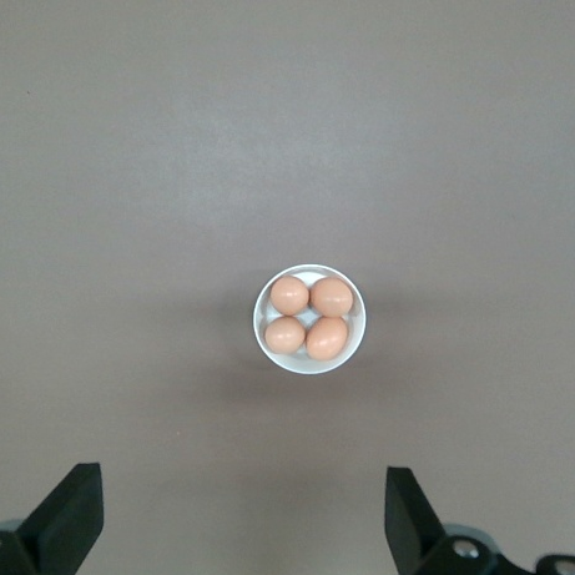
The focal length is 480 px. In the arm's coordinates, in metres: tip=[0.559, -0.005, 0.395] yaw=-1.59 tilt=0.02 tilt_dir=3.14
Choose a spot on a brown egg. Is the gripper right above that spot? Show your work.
Brown egg: pixel (328, 336)
Spot straight below the gripper: (266, 308)
Offset right in the image: about 0.067 m
Offset up in the image: about -0.028 m
Image right, in the arm's axes = (cos(yaw), sin(yaw)) = (cos(-1.59), sin(-1.59)) = (-0.019, -1.000)
Image up, in the arm's axes = (-sin(yaw), cos(yaw)) = (1.000, -0.019)
Move = offset right * image right + offset up * image up = 0.067 * (-0.019, -1.000) + (-0.028) * (1.000, -0.019) = (-0.029, -0.066) m
Target = tip + move = (0.559, -0.005) + (-0.029, -0.066) = (0.530, -0.071) m
Length of the move = sqrt((-0.029)^2 + (-0.066)^2) = 0.072 m
Lined up (within 0.02 m)? 0.072 >= 0.02, so no
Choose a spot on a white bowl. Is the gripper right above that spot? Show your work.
White bowl: pixel (297, 362)
Spot straight below the gripper: (266, 308)
Offset right in the image: about 0.033 m
Offset up in the image: about -0.059 m
Image right, in the arm's axes = (cos(yaw), sin(yaw)) = (cos(-1.59), sin(-1.59)) = (-0.019, -1.000)
Image up, in the arm's axes = (-sin(yaw), cos(yaw)) = (1.000, -0.019)
Move = offset right * image right + offset up * image up = 0.033 * (-0.019, -1.000) + (-0.059) * (1.000, -0.019) = (-0.060, -0.032) m
Target = tip + move = (0.559, -0.005) + (-0.060, -0.032) = (0.499, -0.037) m
Length of the move = sqrt((-0.060)^2 + (-0.032)^2) = 0.068 m
Lined up (within 0.02 m)? 0.068 >= 0.02, so no
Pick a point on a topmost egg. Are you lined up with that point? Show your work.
Topmost egg: pixel (289, 296)
Spot straight below the gripper: (266, 308)
Offset right in the image: about 0.026 m
Offset up in the image: about 0.016 m
Image right, in the arm's axes = (cos(yaw), sin(yaw)) = (cos(-1.59), sin(-1.59)) = (-0.019, -1.000)
Image up, in the arm's axes = (-sin(yaw), cos(yaw)) = (1.000, -0.019)
Move = offset right * image right + offset up * image up = 0.026 * (-0.019, -1.000) + 0.016 * (1.000, -0.019) = (0.016, -0.026) m
Target = tip + move = (0.559, -0.005) + (0.016, -0.026) = (0.575, -0.031) m
Length of the move = sqrt(0.016^2 + (-0.026)^2) = 0.031 m
Lined up (within 0.02 m)? 0.031 >= 0.02, so no
